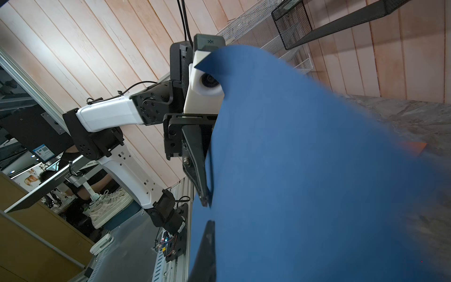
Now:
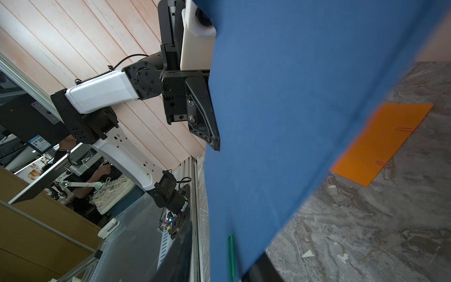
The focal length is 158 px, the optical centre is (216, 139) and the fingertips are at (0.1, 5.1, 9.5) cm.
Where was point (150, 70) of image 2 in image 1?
[156, 101]
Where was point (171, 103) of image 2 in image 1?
[171, 144]
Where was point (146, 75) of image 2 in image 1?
[152, 105]
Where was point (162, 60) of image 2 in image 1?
[168, 92]
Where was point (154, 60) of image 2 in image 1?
[161, 91]
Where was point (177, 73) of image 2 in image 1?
[181, 118]
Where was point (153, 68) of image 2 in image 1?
[159, 99]
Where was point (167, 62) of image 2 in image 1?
[174, 96]
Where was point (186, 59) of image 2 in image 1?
[189, 107]
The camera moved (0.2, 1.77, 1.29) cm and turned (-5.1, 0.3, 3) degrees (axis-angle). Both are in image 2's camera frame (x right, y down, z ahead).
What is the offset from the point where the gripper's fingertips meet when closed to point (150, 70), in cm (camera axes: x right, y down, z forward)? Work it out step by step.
In image 1: (156, 101)
Lens distortion: small, but non-square pixels can throw off triangulation
Depth ~ 25.4 cm
Right of the camera ~ -10.6 cm
Down from the camera ~ -10.3 cm
From the fingertips = (right, down, depth) - fingertips = (-10.6, -10.3, 25.4) - (0.1, 5.1, 9.5) = (-10.7, -15.4, 15.9) cm
Between the fingers? no
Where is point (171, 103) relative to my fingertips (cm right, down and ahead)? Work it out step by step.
In image 1: (171, 144)
Lens distortion: small, but non-square pixels can throw off triangulation
Depth ~ 18.9 cm
Right of the camera ~ -5.4 cm
Down from the camera ~ -3.9 cm
From the fingertips = (right, down, depth) - fingertips = (-5.4, -3.9, 18.9) - (0.1, 5.1, 9.5) = (-5.5, -9.0, 9.4) cm
Between the fingers? no
